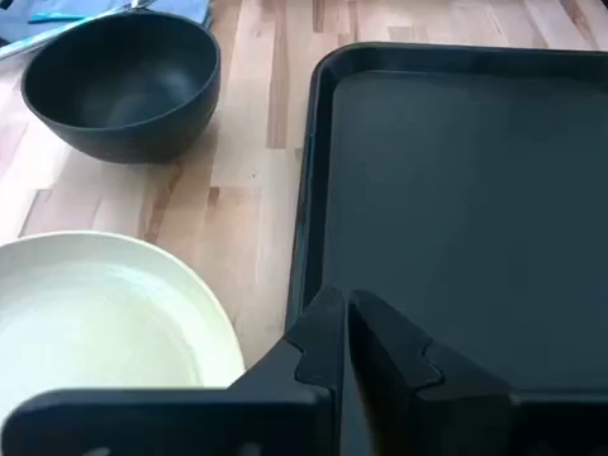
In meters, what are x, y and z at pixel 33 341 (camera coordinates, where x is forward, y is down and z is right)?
(0.271, 0.075, -0.180)

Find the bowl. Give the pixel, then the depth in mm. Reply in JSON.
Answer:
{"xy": [123, 82], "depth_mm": 395}

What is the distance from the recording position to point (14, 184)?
336 millimetres

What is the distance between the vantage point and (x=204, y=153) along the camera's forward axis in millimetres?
382

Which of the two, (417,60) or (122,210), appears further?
(417,60)

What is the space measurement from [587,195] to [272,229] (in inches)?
10.58

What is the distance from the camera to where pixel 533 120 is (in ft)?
1.305

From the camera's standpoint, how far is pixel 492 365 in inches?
10.52

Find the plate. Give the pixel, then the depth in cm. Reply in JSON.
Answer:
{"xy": [51, 316], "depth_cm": 28.0}

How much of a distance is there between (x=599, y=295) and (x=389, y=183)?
0.179m

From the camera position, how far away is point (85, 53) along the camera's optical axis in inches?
14.61

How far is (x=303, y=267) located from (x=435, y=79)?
0.274 metres

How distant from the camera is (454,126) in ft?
1.298

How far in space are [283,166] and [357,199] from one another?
0.250ft

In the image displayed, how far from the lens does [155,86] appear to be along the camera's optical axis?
39.8 cm

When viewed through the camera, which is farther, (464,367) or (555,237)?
(555,237)

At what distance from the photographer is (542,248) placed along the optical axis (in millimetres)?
316

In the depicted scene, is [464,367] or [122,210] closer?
[464,367]

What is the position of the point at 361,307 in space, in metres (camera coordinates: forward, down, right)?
(0.091, 0.018, 0.013)
